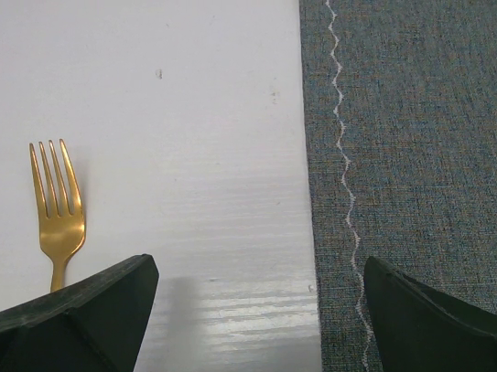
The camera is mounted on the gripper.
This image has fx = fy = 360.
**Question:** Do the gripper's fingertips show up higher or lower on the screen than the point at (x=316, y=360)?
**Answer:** higher

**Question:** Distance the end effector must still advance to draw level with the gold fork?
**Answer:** around 1.5 inches

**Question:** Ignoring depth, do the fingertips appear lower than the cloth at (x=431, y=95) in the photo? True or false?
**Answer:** true

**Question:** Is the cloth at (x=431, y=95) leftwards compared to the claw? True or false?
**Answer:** false

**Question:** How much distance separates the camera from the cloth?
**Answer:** around 8.6 inches

